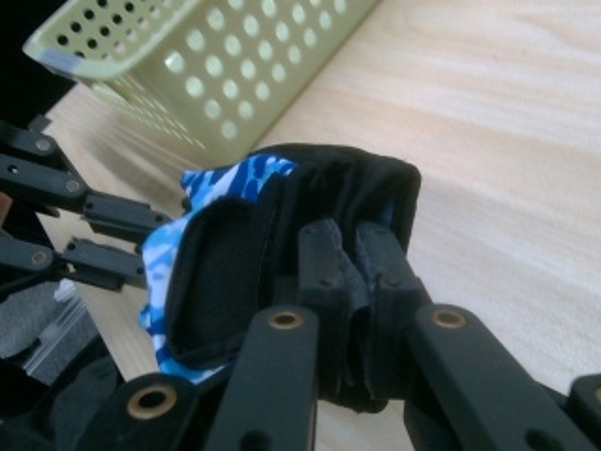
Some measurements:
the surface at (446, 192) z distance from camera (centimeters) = 17.0
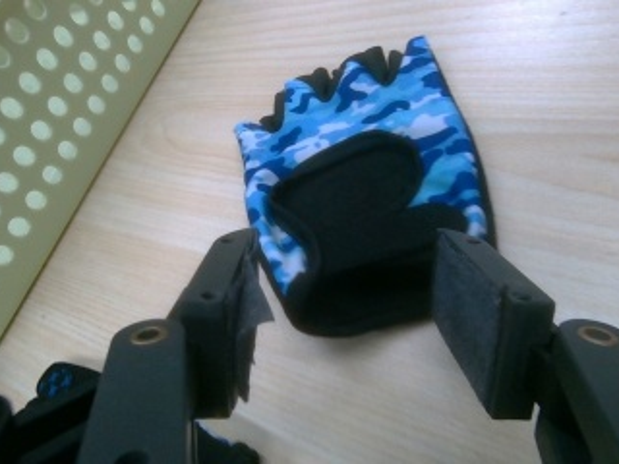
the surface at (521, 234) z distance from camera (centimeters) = 13.4
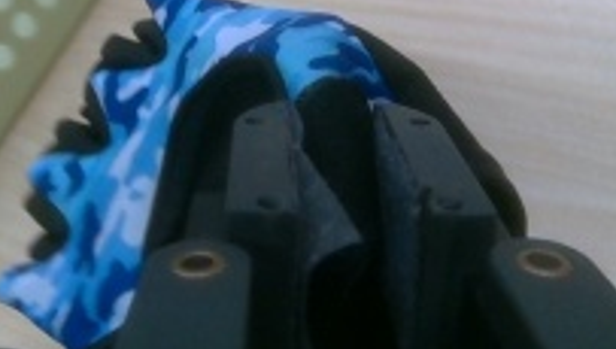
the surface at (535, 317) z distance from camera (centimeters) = 6.4
